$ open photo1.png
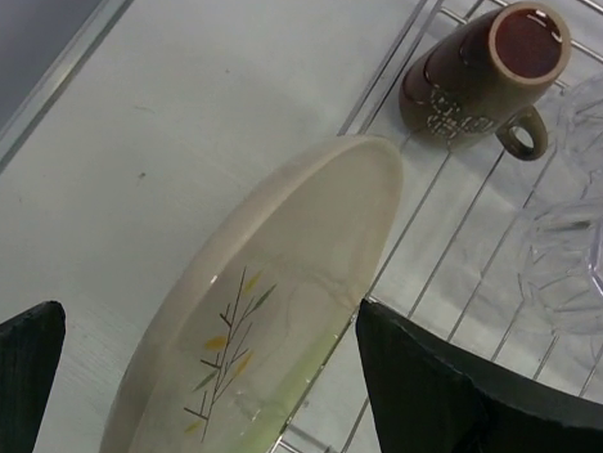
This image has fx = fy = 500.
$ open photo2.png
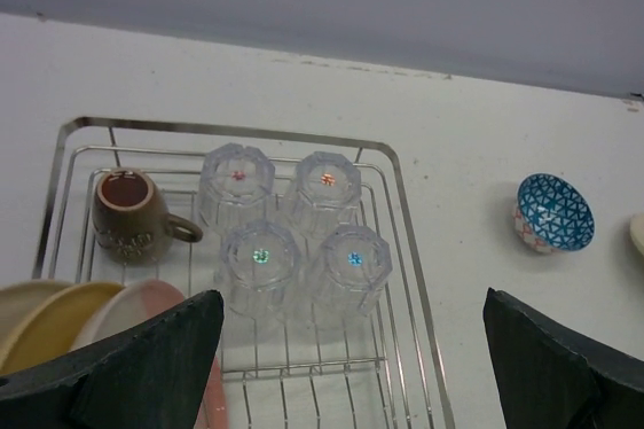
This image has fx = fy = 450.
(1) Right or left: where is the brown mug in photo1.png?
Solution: right
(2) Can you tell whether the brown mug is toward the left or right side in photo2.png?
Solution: left
